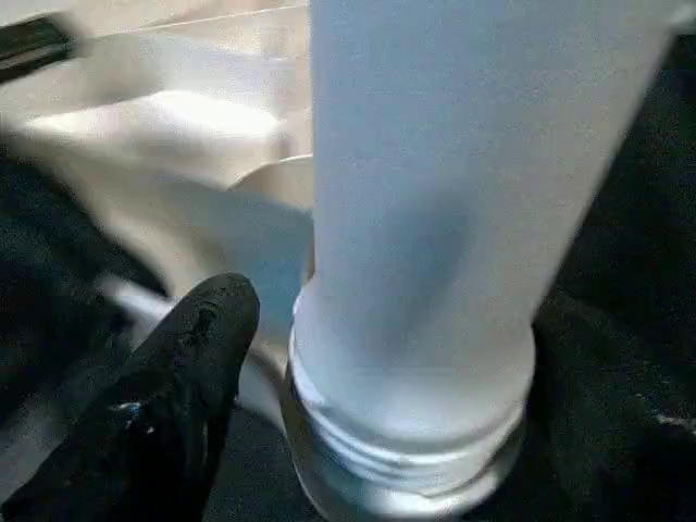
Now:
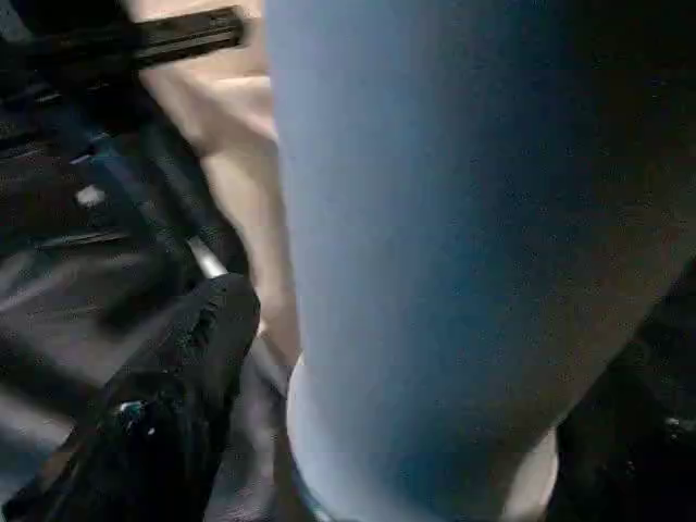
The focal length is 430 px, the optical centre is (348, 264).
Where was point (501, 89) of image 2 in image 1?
moved
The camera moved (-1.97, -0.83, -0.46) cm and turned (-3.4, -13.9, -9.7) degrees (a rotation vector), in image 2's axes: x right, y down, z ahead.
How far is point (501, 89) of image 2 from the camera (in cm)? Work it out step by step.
Match in image 1: it moved, so can't triangulate
Depth ~ 3.4 cm
